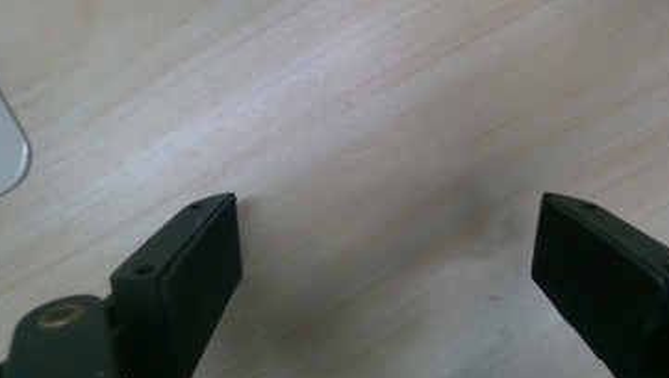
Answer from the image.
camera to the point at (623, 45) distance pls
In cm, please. approximately 11.8 centimetres
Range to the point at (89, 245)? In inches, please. approximately 4.1 inches
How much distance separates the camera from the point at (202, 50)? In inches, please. approximately 4.2 inches
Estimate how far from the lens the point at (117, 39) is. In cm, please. approximately 10.5 centimetres
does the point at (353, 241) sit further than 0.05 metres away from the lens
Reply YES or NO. YES
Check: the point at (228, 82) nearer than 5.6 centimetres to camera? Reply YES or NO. NO
